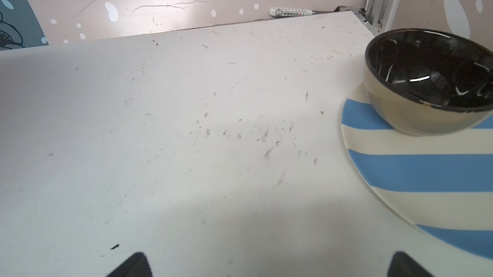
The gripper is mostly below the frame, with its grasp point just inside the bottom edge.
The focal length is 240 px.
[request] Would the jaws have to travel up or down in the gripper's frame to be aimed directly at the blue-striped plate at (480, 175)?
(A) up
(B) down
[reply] B
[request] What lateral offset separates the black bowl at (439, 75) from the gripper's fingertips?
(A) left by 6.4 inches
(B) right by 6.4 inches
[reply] B
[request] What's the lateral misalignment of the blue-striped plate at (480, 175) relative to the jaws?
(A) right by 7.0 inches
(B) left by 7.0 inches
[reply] A
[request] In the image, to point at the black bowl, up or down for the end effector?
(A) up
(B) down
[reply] A
